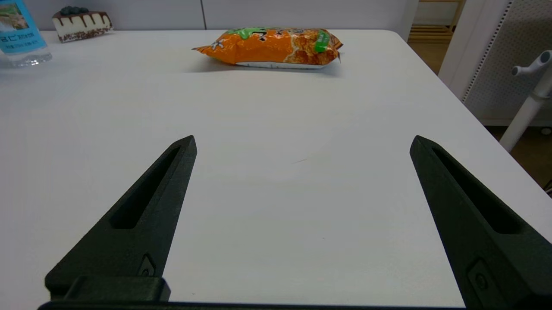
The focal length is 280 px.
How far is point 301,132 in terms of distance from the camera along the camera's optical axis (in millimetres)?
343

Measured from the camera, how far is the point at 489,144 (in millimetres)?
331

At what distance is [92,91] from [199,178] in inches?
10.13

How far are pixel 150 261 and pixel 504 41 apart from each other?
141.5cm

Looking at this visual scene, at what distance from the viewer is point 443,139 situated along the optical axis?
337 millimetres

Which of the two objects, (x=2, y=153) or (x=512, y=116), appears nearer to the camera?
(x=2, y=153)

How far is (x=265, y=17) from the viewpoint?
596 millimetres

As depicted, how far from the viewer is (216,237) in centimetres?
24.1

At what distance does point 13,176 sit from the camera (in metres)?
0.29

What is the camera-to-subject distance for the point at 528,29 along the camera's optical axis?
3.372 ft

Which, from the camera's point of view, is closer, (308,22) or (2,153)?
(2,153)

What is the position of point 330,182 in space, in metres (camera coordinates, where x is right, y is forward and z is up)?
(0.056, 0.286, -0.026)

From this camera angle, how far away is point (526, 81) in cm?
118.7

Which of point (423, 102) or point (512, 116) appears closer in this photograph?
point (423, 102)

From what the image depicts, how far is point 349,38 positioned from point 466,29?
2.892 ft

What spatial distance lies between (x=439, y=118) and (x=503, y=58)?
3.540 ft

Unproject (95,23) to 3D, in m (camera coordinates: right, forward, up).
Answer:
(-0.368, 0.562, 0.272)

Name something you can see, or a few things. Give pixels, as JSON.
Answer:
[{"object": "soda water", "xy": [20, 39]}]
